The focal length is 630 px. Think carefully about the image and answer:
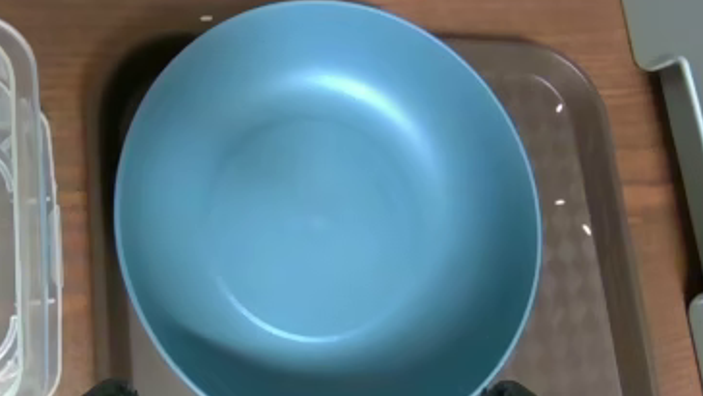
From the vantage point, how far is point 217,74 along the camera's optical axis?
292 millimetres

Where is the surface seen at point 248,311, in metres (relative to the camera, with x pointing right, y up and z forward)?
(-0.051, -0.055, 0.303)

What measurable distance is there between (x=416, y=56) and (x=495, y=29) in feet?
0.320

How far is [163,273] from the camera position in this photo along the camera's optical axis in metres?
0.274

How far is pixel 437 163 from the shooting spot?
34.4 cm

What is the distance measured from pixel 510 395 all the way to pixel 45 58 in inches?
11.10

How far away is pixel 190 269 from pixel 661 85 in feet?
1.113

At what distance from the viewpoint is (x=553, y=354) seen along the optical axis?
36.4cm

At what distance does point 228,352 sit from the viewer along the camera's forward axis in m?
0.288

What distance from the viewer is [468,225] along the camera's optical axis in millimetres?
337

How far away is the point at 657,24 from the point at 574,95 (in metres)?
0.078

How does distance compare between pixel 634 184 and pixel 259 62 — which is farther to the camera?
pixel 634 184

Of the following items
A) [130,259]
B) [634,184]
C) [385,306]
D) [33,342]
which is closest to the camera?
[33,342]

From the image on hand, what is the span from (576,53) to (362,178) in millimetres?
181

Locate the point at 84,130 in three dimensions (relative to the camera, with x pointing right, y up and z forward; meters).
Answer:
(-0.129, 0.032, 0.292)

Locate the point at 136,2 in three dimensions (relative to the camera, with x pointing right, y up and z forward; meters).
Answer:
(-0.111, 0.100, 0.314)

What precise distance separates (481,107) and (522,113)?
7.5 centimetres

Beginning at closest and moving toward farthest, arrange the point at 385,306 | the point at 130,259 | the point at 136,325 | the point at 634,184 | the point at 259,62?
the point at 130,259
the point at 136,325
the point at 259,62
the point at 385,306
the point at 634,184

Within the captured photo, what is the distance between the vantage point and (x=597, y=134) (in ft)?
1.295

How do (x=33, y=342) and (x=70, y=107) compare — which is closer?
(x=33, y=342)

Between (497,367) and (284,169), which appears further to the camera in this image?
(284,169)

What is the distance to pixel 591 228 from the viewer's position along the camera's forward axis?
39.1 centimetres

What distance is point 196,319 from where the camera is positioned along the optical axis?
0.284 m
